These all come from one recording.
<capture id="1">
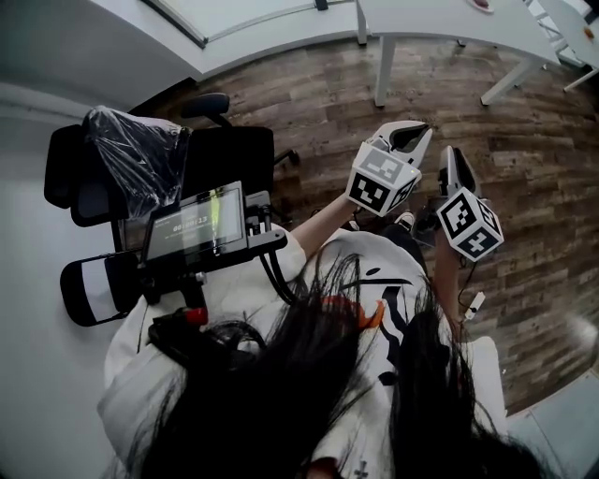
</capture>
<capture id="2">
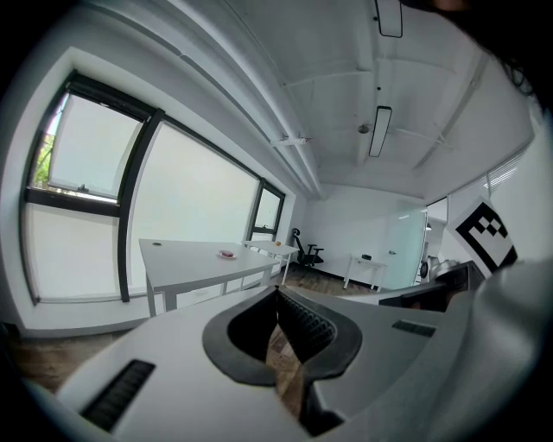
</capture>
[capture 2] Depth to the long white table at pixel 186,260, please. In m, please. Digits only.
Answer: 0.63
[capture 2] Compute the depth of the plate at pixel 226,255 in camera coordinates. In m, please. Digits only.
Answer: 0.88
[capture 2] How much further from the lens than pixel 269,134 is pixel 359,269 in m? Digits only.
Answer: 1.35
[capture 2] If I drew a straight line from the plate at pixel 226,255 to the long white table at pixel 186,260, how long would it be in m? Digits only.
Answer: 0.29
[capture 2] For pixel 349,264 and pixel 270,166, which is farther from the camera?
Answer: pixel 349,264
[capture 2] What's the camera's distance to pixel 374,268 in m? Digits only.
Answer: 2.47
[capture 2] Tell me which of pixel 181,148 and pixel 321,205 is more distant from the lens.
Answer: pixel 321,205
